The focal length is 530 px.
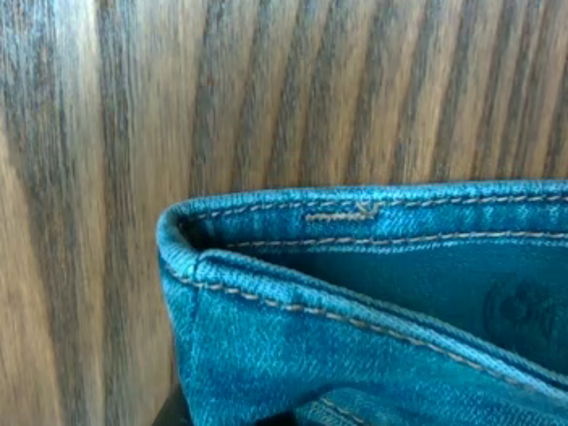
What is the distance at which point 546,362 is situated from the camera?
9.9cm

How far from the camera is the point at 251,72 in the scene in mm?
88

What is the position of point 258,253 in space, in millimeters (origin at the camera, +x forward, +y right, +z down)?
(92, -5, 7)

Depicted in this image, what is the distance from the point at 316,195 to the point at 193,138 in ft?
0.078

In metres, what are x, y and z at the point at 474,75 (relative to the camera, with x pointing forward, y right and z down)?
(0.089, 0.031, -0.022)

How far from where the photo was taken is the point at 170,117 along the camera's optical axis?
0.090 metres

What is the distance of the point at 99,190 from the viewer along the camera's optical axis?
9.4 cm

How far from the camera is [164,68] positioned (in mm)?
87

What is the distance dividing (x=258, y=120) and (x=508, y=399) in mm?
67

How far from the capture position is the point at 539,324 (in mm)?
97

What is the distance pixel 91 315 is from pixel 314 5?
7.1cm

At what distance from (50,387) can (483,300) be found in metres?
0.088

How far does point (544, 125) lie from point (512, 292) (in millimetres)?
29

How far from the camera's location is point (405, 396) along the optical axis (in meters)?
0.095

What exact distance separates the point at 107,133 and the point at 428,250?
5.9 cm

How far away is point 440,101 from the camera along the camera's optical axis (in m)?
0.090

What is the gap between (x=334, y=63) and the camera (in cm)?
8.8

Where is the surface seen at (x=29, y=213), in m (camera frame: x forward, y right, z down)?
(0.095, -0.048, 0.000)
